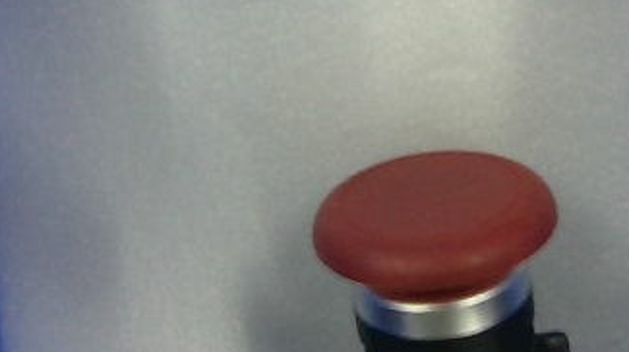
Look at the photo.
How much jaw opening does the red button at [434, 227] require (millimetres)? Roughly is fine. 39
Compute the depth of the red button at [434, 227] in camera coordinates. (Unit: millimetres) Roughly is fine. 138
